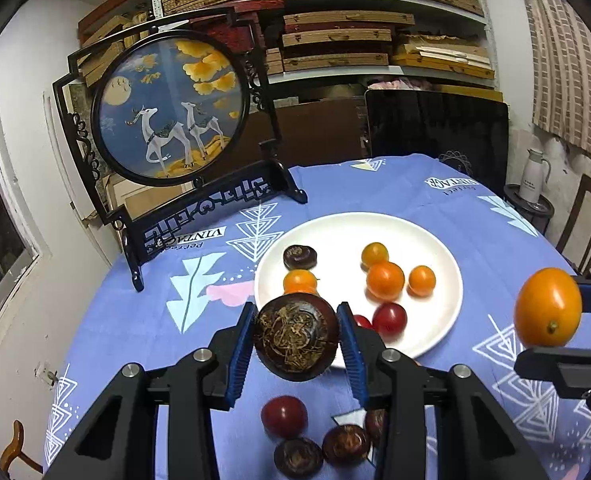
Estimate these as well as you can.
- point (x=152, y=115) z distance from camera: 34 centimeters
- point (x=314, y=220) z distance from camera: 38 centimeters
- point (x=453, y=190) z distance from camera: 45 centimeters
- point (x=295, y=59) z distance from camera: 93 centimeters
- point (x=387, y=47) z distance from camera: 93 centimeters
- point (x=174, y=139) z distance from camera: 38 centimeters
